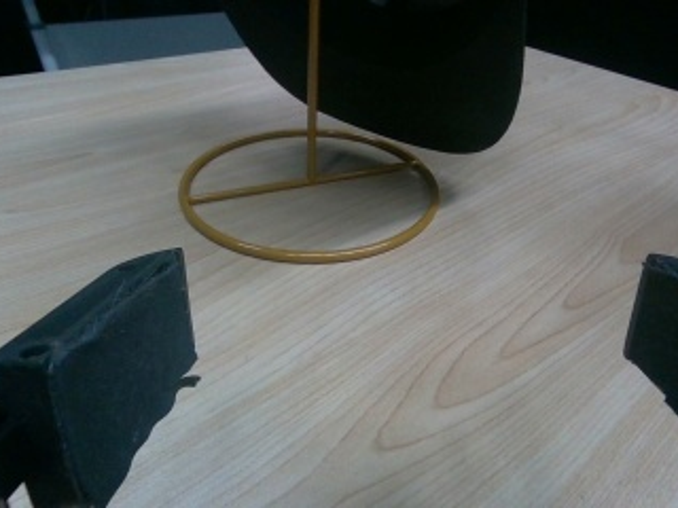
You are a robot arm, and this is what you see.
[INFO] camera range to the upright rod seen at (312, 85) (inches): 10
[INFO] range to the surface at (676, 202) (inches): 12
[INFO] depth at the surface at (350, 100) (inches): 11
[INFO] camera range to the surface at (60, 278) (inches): 9
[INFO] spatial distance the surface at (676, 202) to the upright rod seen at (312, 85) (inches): 10
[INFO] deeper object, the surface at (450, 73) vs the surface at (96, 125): surface at (96, 125)
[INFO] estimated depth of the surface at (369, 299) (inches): 8
